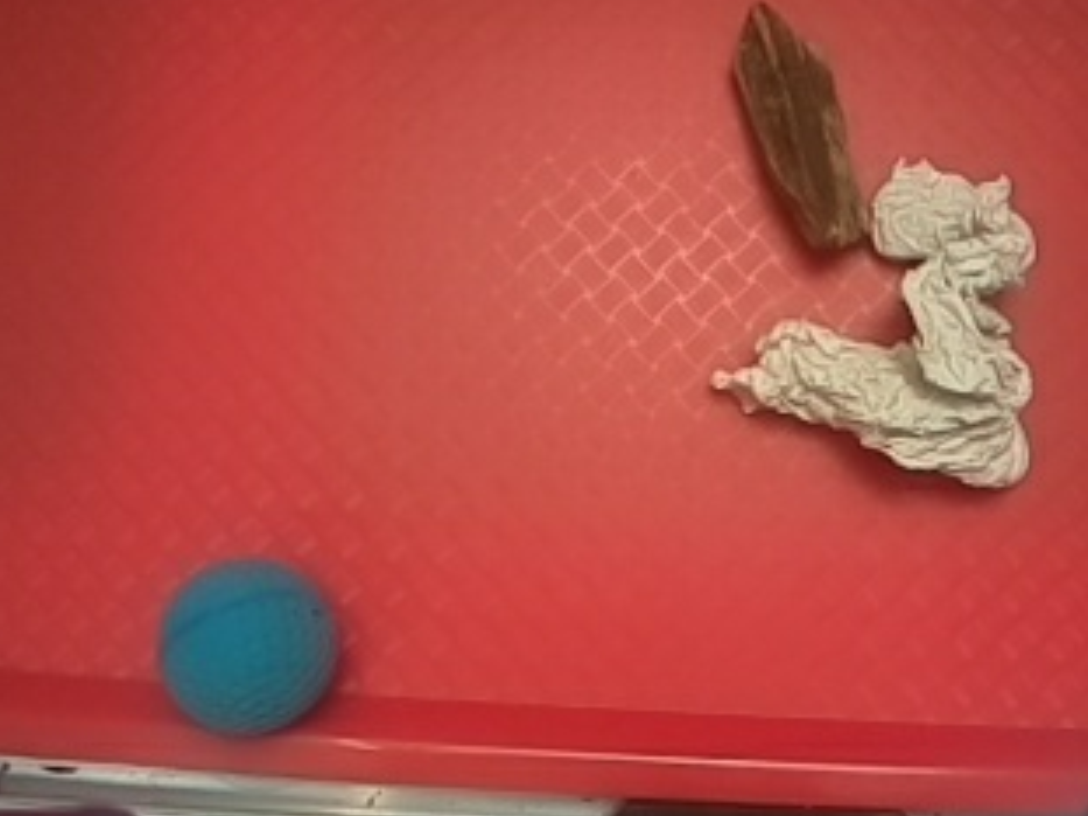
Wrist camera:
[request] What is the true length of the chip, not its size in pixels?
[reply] approximately 0.067 m
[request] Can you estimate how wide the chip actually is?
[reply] approximately 0.023 m
